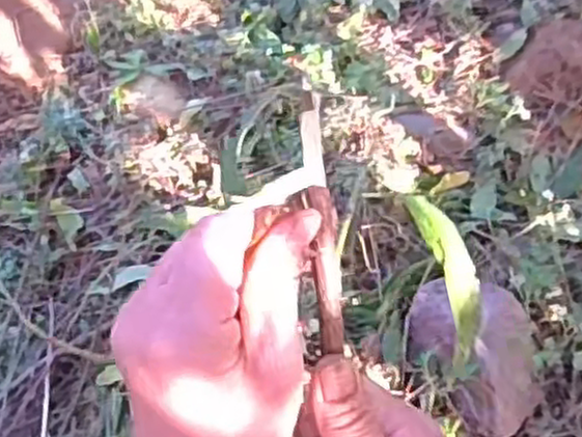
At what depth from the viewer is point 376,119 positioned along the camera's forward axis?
3.659 feet

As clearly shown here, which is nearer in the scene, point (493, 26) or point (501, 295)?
point (501, 295)

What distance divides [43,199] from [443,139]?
22.36 inches

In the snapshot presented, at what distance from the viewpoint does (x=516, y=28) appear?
1.233 meters

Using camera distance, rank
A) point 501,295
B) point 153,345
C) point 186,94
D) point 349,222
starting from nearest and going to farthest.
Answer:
point 153,345
point 501,295
point 349,222
point 186,94

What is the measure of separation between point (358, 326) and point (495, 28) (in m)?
0.558

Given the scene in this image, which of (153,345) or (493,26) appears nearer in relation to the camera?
(153,345)

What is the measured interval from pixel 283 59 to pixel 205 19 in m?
0.226

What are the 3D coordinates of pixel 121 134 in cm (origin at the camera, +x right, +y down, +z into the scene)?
(-24.5, -12.2, 112.8)

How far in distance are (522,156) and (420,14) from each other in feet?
1.087

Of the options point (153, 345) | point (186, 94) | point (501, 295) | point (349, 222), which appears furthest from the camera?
point (186, 94)

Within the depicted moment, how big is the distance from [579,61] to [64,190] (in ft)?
2.521

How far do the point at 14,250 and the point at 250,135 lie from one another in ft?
1.203

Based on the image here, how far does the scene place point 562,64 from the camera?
46.55 inches

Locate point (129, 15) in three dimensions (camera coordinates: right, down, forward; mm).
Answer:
(-267, -336, 1278)

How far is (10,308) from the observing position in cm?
102.5

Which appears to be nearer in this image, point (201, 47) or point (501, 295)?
point (501, 295)

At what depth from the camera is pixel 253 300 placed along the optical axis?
0.287 meters

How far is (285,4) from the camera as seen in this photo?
1.323 meters

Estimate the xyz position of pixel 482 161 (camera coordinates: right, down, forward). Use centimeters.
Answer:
(26.0, -7.8, 110.2)

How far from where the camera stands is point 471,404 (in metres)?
0.883

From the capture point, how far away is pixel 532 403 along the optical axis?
907 mm

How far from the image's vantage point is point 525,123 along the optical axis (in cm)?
113.1
